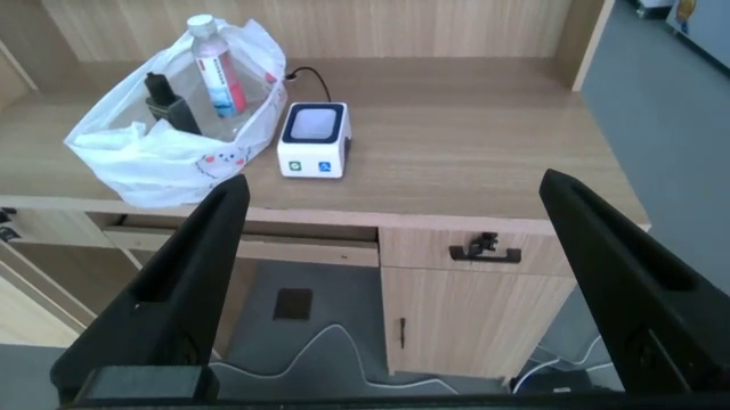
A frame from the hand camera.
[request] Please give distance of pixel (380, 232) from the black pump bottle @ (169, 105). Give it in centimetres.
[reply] About 37.4 centimetres.
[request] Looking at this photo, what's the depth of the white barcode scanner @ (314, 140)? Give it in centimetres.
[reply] The camera is 53.3 centimetres from the white barcode scanner @ (314, 140).
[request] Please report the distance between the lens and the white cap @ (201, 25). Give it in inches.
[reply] It's 21.0 inches away.
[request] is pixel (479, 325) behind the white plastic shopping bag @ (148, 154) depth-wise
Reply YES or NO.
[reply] YES
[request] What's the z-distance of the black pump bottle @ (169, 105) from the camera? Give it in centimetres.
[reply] Depth: 55.8 centimetres.
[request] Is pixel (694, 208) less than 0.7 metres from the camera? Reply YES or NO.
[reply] NO
